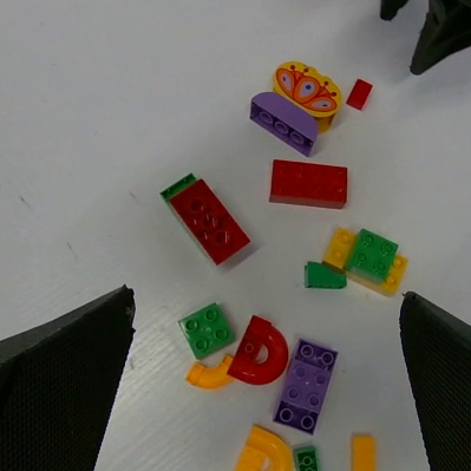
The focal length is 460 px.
Please report the distance between the fingertips and the purple brick.
Options: 12.6 cm | 35.9 cm | 21.3 cm
Answer:
21.3 cm
